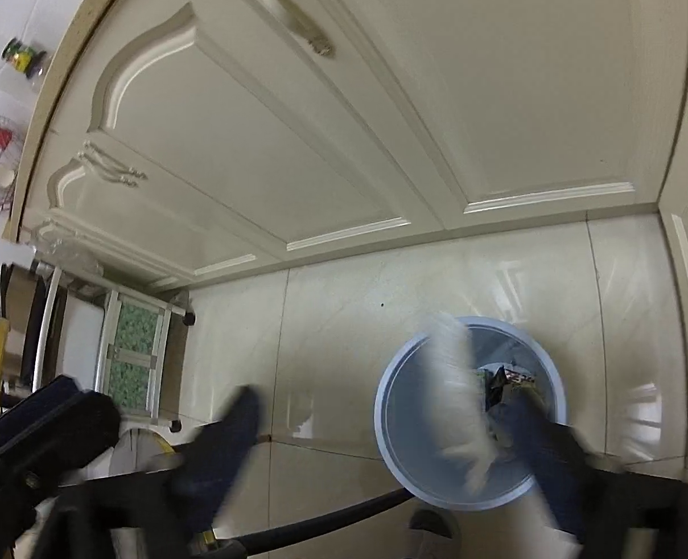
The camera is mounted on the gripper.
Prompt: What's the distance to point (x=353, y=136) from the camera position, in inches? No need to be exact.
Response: 19 in

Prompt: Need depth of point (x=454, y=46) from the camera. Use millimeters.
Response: 310 mm

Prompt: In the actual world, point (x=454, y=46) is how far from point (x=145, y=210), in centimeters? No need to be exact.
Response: 71 cm

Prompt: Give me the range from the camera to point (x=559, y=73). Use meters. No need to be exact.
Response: 0.30 m

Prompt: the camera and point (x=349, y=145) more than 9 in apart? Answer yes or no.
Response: yes

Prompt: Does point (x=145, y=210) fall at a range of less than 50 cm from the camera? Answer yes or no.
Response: no

